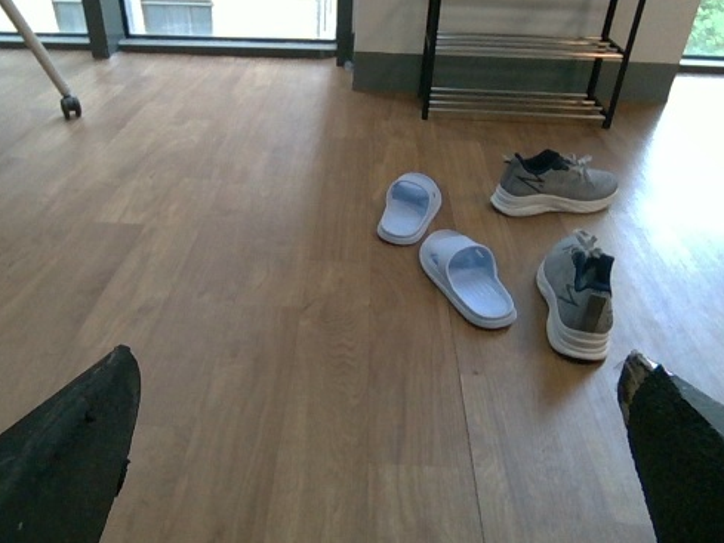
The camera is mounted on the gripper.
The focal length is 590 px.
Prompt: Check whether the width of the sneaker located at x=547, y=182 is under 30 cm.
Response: yep

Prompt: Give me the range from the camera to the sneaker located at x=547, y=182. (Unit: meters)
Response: I'd say 1.111 m.

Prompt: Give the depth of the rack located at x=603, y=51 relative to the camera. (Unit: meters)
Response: That's 1.476 m.

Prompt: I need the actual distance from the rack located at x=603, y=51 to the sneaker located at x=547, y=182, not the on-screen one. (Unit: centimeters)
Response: Around 59.2 cm, point to point.

